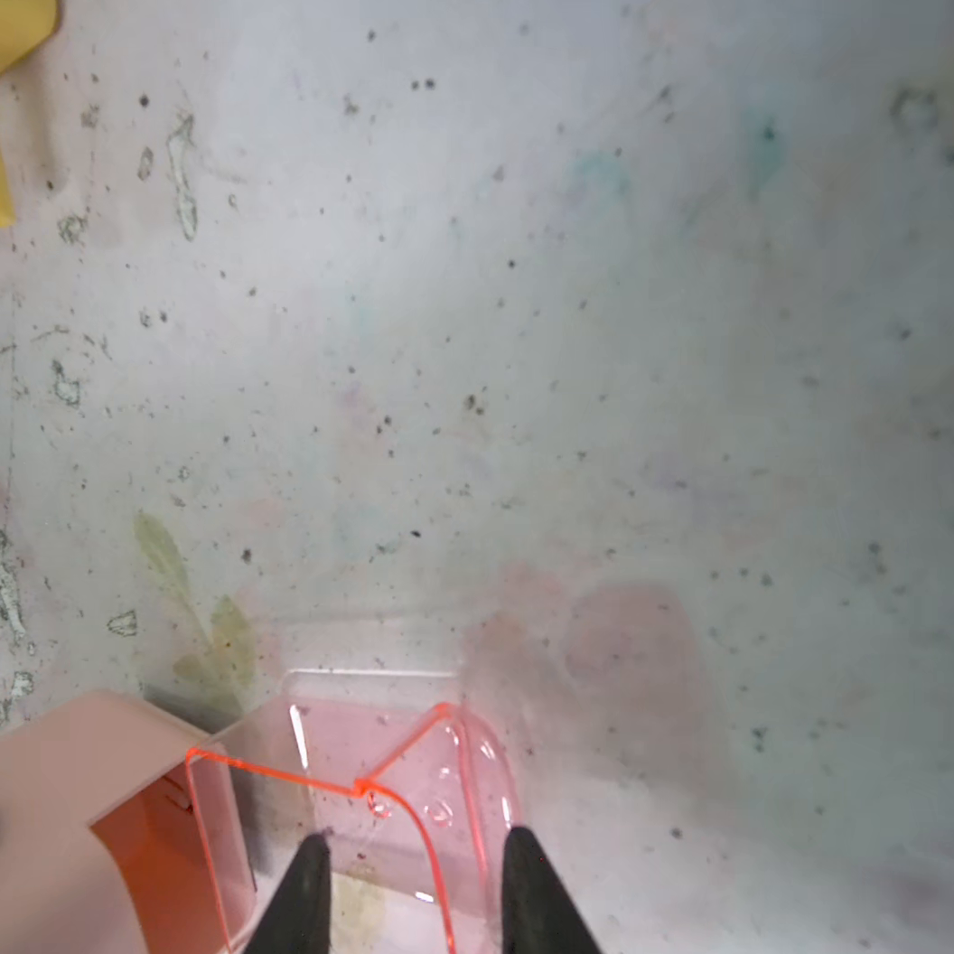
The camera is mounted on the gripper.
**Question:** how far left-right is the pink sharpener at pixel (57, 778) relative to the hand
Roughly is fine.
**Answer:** 81 millimetres to the left.

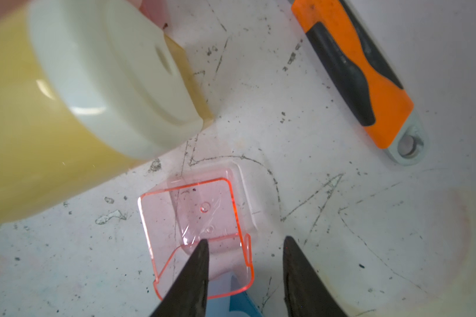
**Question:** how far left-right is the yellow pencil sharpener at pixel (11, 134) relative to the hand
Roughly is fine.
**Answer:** 51 millimetres to the left.

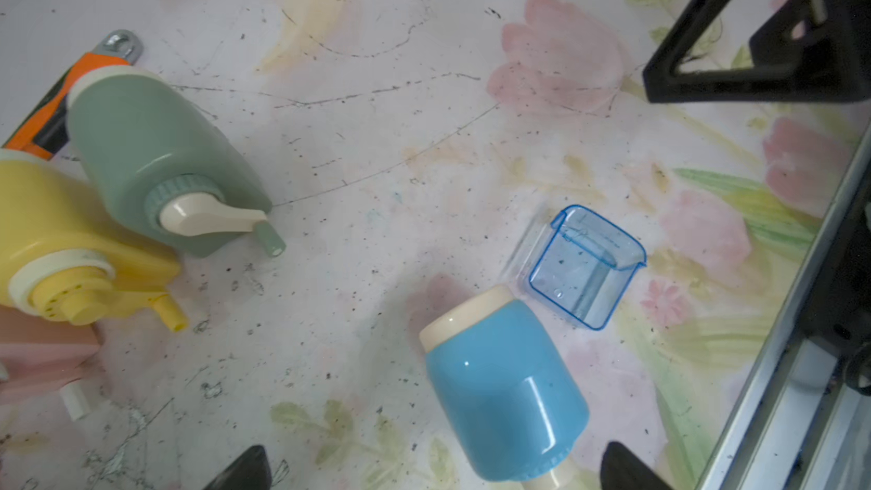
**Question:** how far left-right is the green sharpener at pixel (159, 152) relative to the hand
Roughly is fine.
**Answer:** 127 millimetres to the left.

